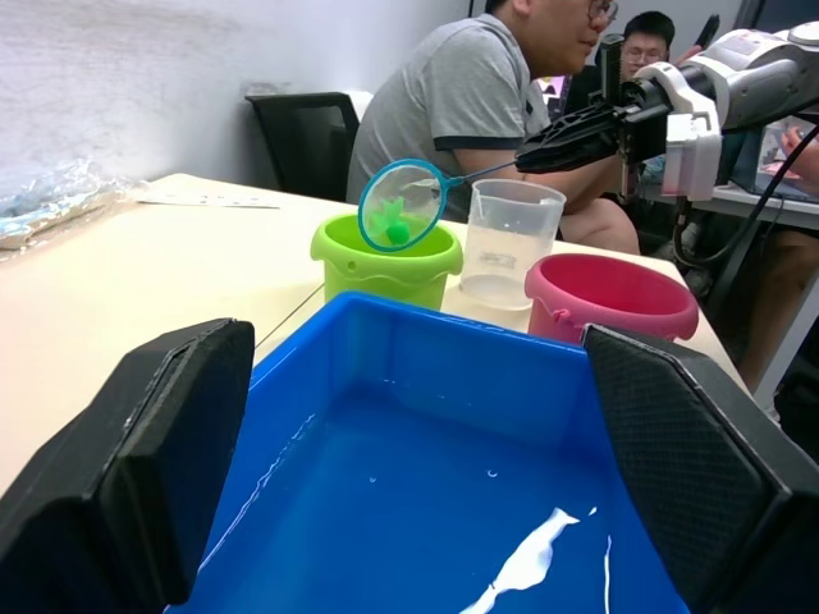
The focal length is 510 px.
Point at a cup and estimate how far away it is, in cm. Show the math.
Pixel: (513, 214)
Endpoints: (468, 238), (549, 251)
Apparent size = sqrt((549 - 468)**2 + (251 - 238)**2) = 82 px
Actual size ~ 8.4 cm
Depth = focal length * actual size / apparent size = 510 * 8.4 / 82 = 52.2 cm
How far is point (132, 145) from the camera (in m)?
0.786
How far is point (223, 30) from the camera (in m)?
0.973
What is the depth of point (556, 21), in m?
0.940
